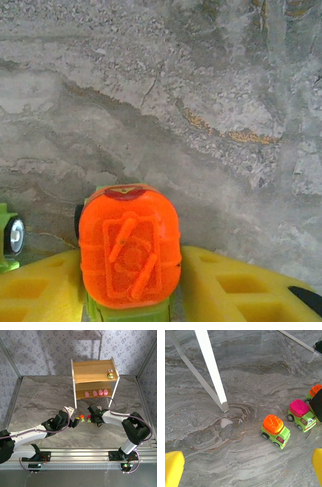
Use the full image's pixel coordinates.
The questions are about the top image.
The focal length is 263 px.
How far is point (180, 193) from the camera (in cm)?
9.6
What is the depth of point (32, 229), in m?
0.098
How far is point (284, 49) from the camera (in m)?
0.093
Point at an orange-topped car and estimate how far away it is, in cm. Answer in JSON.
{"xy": [129, 251], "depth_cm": 6.2}
